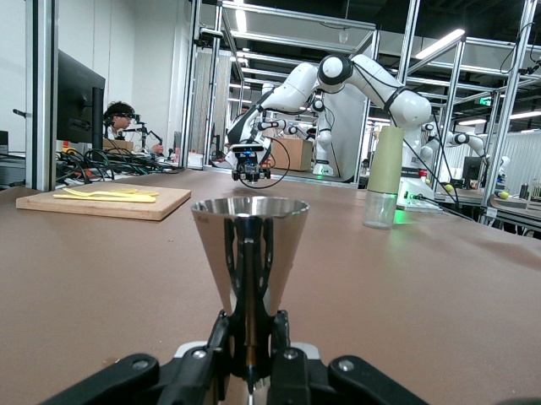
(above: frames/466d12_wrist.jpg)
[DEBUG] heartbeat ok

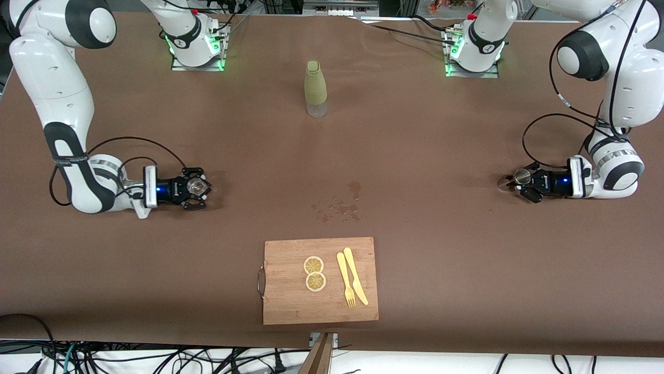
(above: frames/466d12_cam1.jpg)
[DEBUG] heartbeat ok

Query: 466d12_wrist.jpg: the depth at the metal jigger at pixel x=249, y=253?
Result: 0.120 m or so.
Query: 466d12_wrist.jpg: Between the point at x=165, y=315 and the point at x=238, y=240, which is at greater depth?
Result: The point at x=165, y=315 is the more distant one.
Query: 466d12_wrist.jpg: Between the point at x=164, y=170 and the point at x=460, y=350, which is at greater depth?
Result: The point at x=164, y=170 is more distant.
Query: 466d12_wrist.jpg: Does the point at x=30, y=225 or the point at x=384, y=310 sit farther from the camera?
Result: The point at x=30, y=225 is the farther one.
